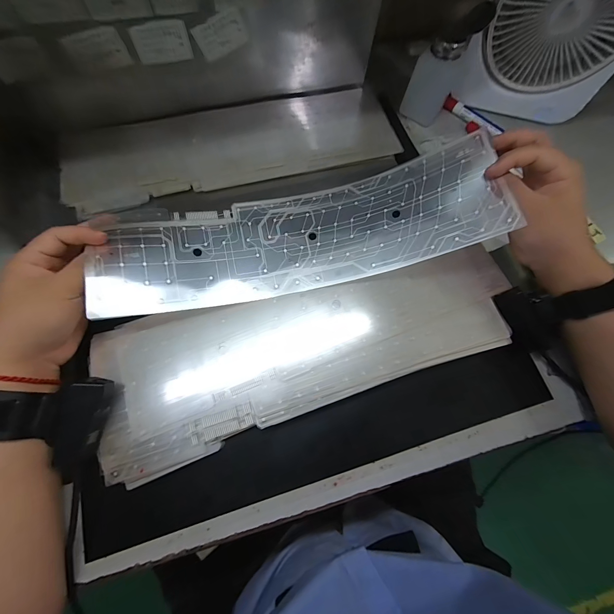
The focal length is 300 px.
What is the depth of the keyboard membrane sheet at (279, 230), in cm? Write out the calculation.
Opposite edges: (86, 288), (504, 190)
Actual span ≈ 44.2 cm
Span in pixels = √((504 - 86)² + (288 - 190)²) = 429 px
Depth = focal length × actual span / span in pixels = 300 × 44.2 / 429 = 30.9 cm
